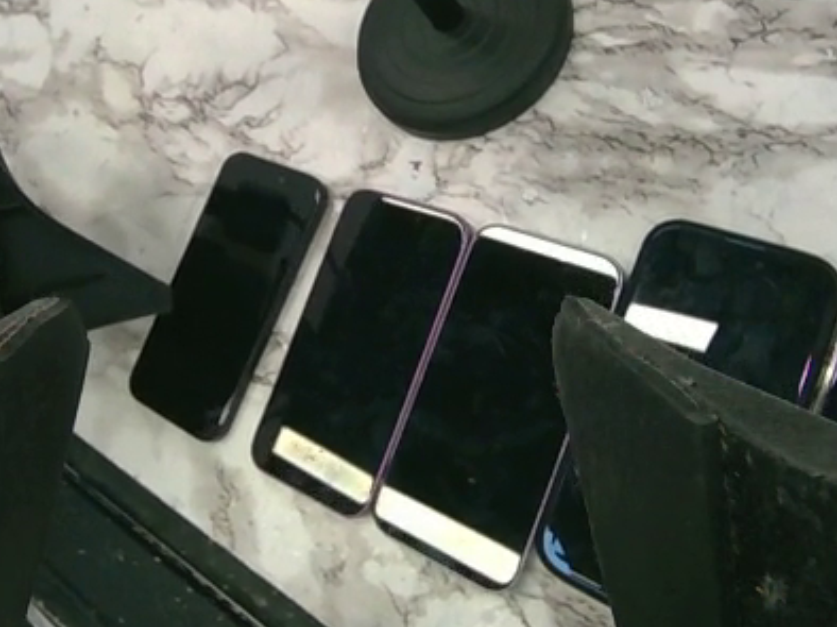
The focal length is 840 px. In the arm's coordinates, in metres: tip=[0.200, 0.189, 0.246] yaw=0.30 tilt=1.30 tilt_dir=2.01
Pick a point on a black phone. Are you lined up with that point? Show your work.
Black phone: pixel (464, 492)
Where the gripper would land, going straight down: (593, 453)
Error right in the picture ~ -0.054 m
Error up in the picture ~ -0.013 m
Picture right, in the arm's axes = (cos(yaw), sin(yaw)) = (cos(0.30), sin(0.30)) = (0.955, 0.296)
Picture up, in the arm's axes = (-sin(yaw), cos(yaw)) = (-0.296, 0.955)
Move = error right * picture right + error up * picture up = -0.054 * (0.955, 0.296) + (-0.013) * (-0.296, 0.955) = (-0.048, -0.028) m
New position = tip + move = (0.200, 0.189) + (-0.048, -0.028) = (0.152, 0.161) m
Length of the move = sqrt((-0.048)**2 + (-0.028)**2) = 0.056 m
Lined up (within 0.02 m)? 0.056 >= 0.02, so no
